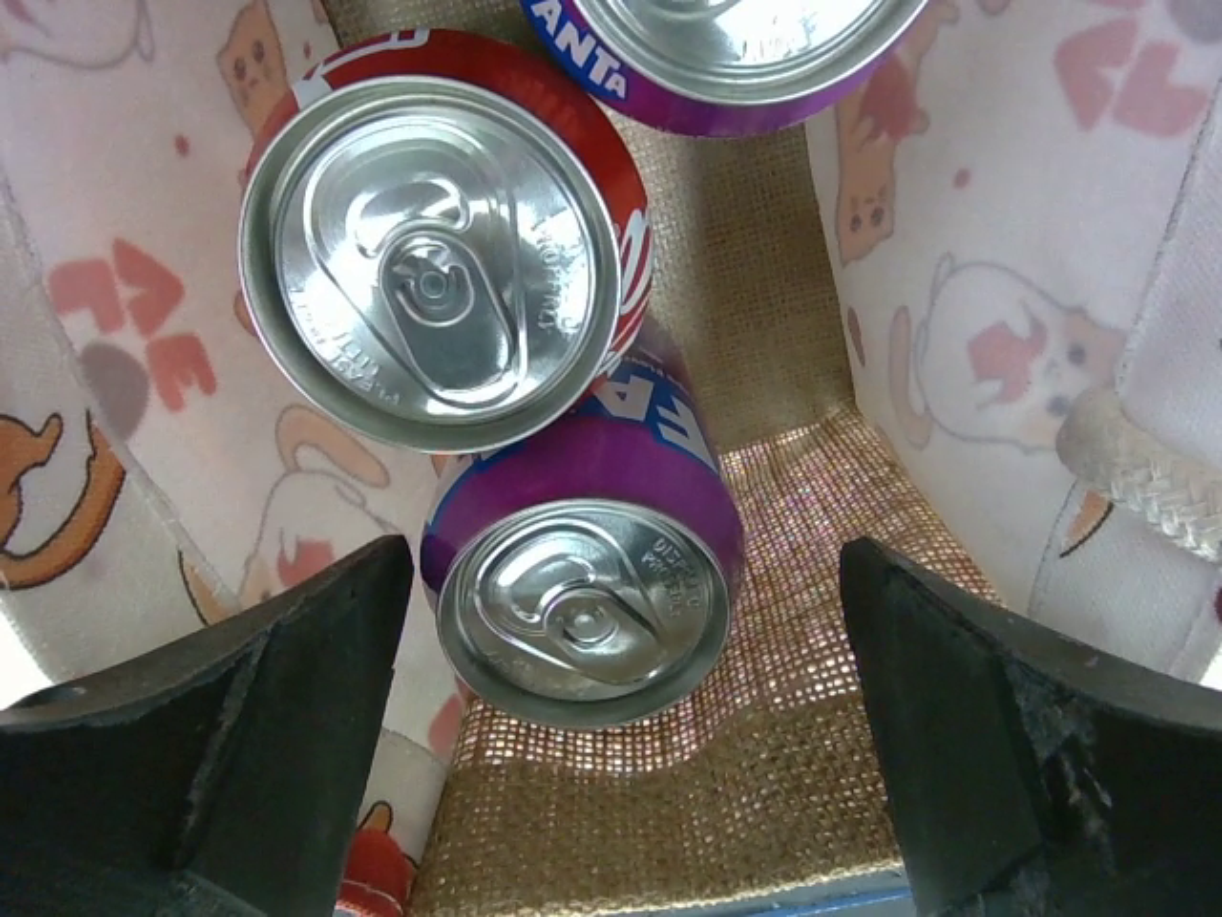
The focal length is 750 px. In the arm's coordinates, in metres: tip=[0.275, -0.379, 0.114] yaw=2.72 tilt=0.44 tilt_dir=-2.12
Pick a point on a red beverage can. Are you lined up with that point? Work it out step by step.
Red beverage can: at (447, 239)
Going straight down, the gripper lands at: (625, 555)
Offset right in the image ≈ -0.025 m
Offset up in the image ≈ 0.064 m
Image right, in the arm's axes = (cos(yaw), sin(yaw)) = (cos(2.72), sin(2.72)) = (-0.912, 0.409)
Image up, in the arm's axes = (-sin(yaw), cos(yaw)) = (-0.409, -0.912)
Move = offset right × image right + offset up × image up = -0.025 × (-0.912, 0.409) + 0.064 × (-0.409, -0.912) = (-0.003, -0.069) m
Target = tip + move = (0.275, -0.379) + (-0.003, -0.069) = (0.272, -0.448) m
Distance to move = √((-0.003)² + (-0.069)²) = 0.069 m
Lined up (within 0.02 m)? 0.069 ≥ 0.02, so no
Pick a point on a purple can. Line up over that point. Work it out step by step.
Purple can: at (583, 543)
Going straight down, the gripper lands at: (625, 555)
Offset right in the image ≈ -0.008 m
Offset up in the image ≈ 0.012 m
Image right, in the arm's axes = (cos(yaw), sin(yaw)) = (cos(2.72), sin(2.72)) = (-0.912, 0.409)
Image up, in the arm's axes = (-sin(yaw), cos(yaw)) = (-0.409, -0.912)
Move = offset right × image right + offset up × image up = -0.008 × (-0.912, 0.409) + 0.012 × (-0.409, -0.912) = (0.002, -0.014) m
Target = tip + move = (0.275, -0.379) + (0.002, -0.014) = (0.277, -0.393) m
Distance to move = √(0.002² + (-0.014)²) = 0.014 m
Lined up before moving (within 0.02 m)? 0.014 < 0.02, so yes
